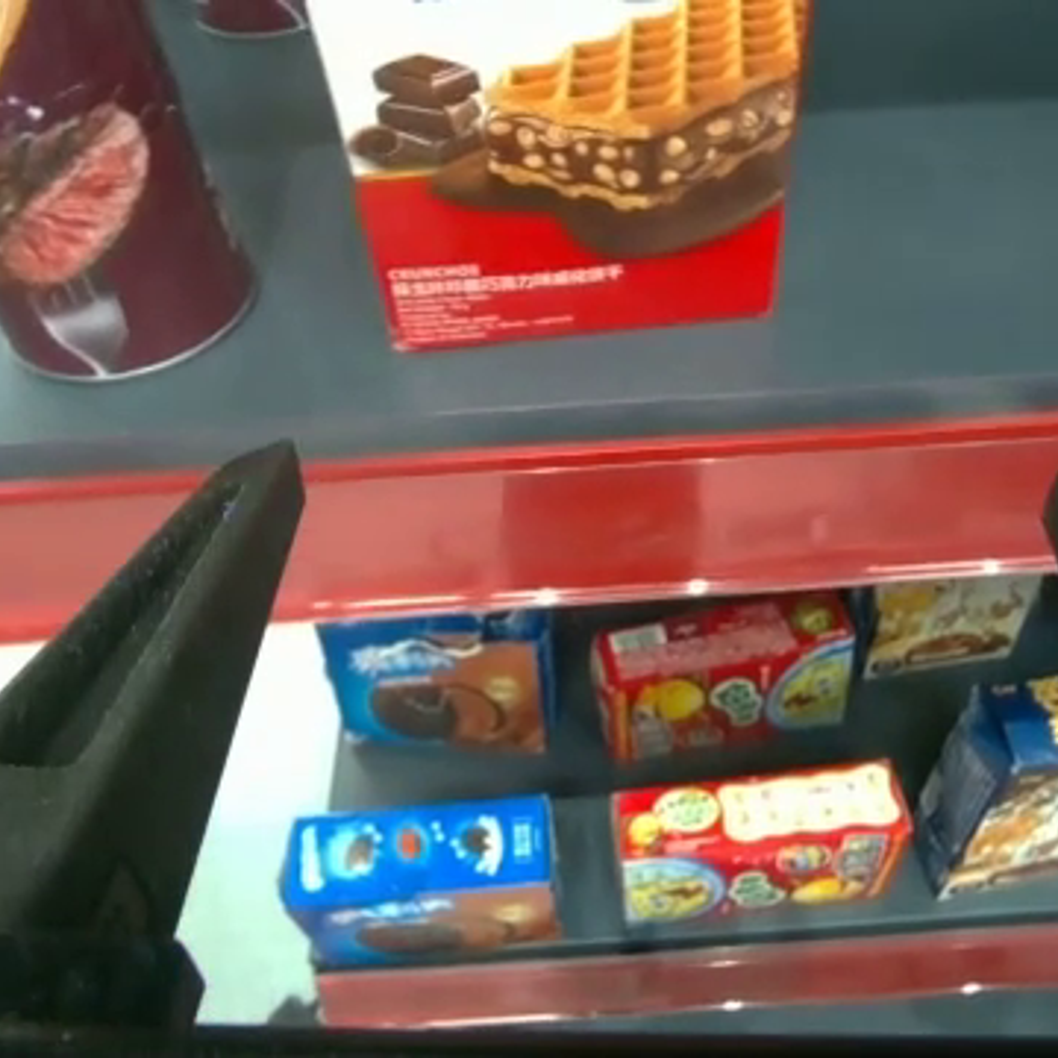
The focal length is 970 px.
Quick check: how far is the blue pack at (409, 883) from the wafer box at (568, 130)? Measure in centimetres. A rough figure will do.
39 cm.
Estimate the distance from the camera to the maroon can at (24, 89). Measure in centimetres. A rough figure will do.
19 cm.
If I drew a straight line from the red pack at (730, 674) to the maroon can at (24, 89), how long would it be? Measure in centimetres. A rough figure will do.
45 cm.
